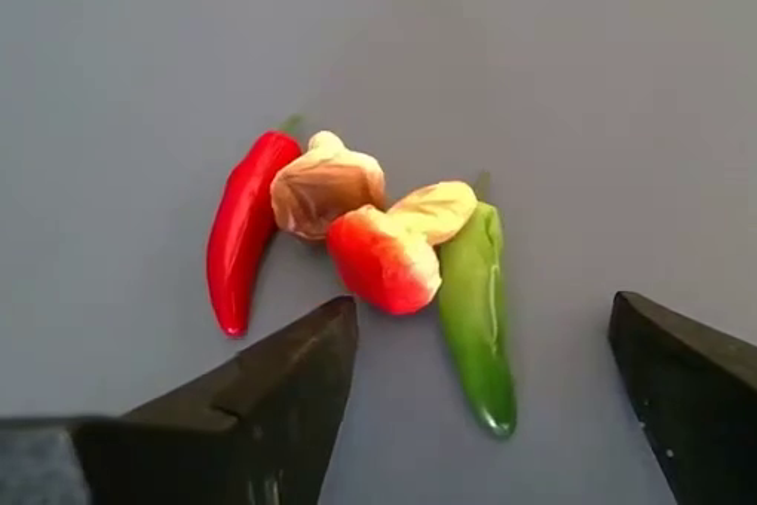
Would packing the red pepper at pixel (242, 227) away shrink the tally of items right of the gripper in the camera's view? No.
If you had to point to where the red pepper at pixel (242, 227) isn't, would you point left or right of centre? Right.
